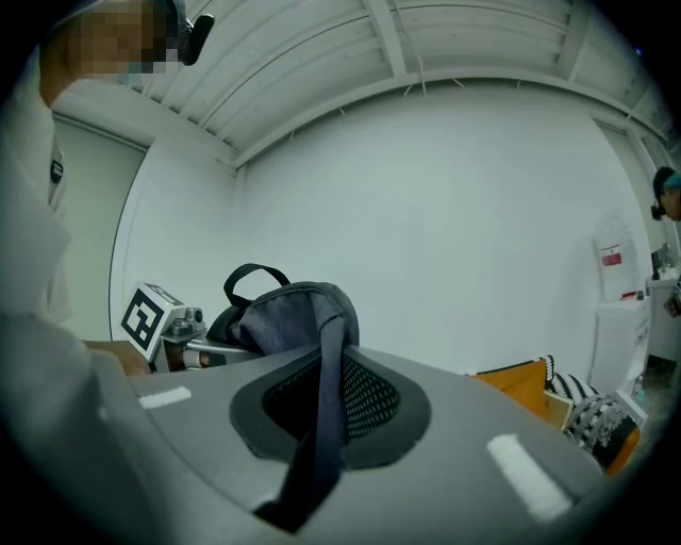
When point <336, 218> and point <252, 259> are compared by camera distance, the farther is point <252, 259>.
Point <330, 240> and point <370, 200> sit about 41.5 cm from each other.
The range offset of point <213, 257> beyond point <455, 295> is 69.3 cm.
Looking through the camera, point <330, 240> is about 119.1 cm away.
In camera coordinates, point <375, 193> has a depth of 108.9 cm.
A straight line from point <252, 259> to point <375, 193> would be 130.0 cm long.
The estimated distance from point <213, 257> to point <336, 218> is 142.9 cm.
